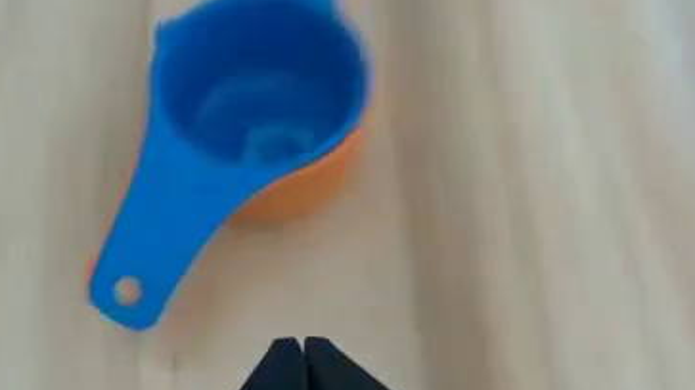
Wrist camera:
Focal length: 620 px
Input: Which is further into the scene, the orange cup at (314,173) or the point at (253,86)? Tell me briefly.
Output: The point at (253,86).
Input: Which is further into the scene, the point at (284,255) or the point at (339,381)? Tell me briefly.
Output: The point at (284,255).
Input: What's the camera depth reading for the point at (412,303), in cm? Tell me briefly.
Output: It's roughly 26.1 cm from the lens.
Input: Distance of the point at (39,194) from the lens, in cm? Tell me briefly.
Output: I'd estimate 26.6 cm.
